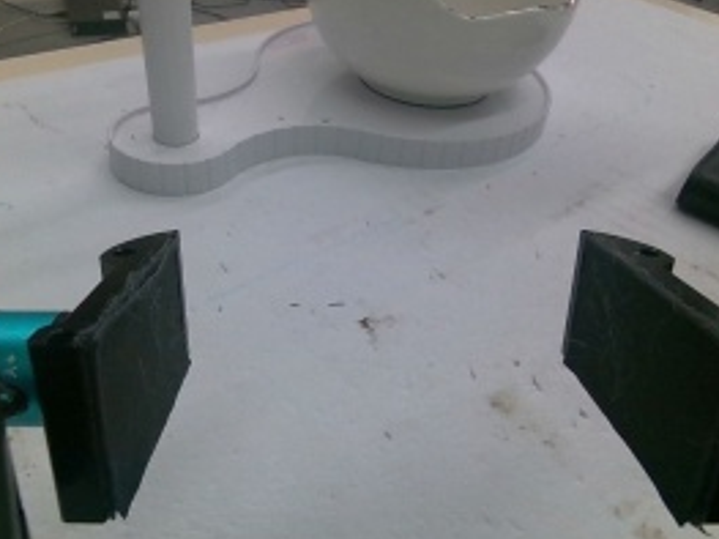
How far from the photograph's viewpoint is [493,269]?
241mm

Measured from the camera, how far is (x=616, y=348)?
0.322ft

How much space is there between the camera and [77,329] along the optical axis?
7.3 cm

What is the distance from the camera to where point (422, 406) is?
0.186 m

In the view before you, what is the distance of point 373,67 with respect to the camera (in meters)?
0.290

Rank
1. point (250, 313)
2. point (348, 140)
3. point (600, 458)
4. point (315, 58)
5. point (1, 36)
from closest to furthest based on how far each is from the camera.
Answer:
point (600, 458)
point (250, 313)
point (348, 140)
point (315, 58)
point (1, 36)

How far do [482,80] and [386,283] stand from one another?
0.123m

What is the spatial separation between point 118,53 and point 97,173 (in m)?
0.141

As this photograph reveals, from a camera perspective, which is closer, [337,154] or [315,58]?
[337,154]

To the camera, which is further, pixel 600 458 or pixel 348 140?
pixel 348 140

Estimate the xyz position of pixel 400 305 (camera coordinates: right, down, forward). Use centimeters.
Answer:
(1.5, 1.3, 21.9)

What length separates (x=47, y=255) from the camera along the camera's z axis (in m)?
0.214

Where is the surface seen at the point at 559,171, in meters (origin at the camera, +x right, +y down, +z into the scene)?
(0.100, -0.050, 0.306)

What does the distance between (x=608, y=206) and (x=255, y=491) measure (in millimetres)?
213

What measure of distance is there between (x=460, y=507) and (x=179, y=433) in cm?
8.1

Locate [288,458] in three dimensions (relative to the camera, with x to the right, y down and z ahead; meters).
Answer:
(-0.020, 0.053, 0.167)

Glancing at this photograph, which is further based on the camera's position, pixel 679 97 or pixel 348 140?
pixel 679 97

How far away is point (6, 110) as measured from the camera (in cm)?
28.7

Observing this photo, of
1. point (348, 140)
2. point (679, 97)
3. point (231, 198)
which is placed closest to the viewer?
point (231, 198)

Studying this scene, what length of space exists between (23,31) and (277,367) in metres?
2.154

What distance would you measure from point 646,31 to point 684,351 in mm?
500

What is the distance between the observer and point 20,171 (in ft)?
0.826

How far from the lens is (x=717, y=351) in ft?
0.252
